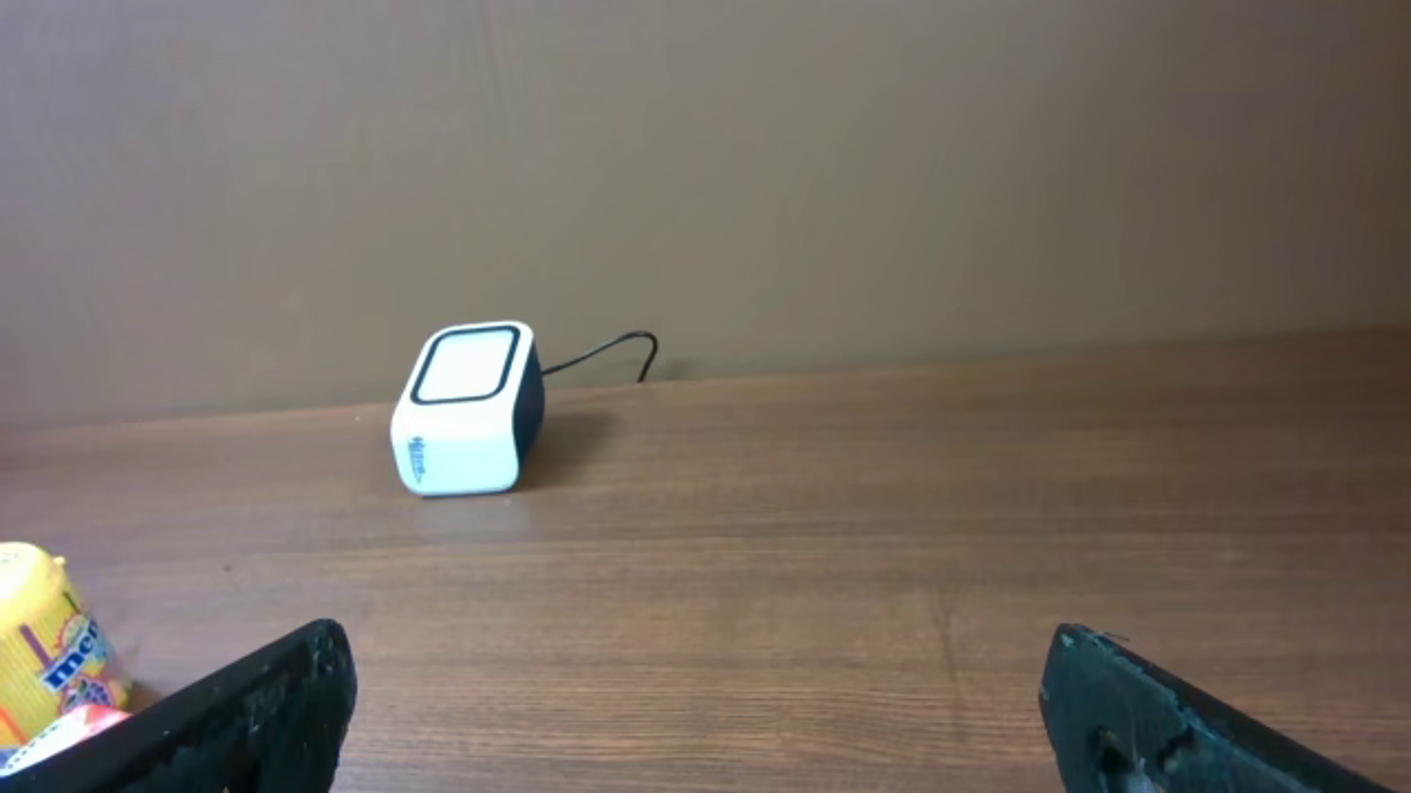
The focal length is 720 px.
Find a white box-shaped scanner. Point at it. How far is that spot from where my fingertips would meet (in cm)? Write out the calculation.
Where the fingertips would meet: pixel (697, 656), depth ≈ 9.5 cm
White box-shaped scanner: pixel (468, 417), depth ≈ 48.9 cm
Forward = object depth - fingertip depth = 48.9 - 9.5 = 39.4 cm
Right of the fingertips ≈ -15.7 cm
Down from the fingertips ≈ -1.9 cm
Distance = √(forward² + right² + down²) = √(39.4² + (-15.7)² + (-1.9)²) = 42.5 cm
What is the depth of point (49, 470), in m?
0.63
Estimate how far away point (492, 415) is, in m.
0.49
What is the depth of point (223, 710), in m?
0.07
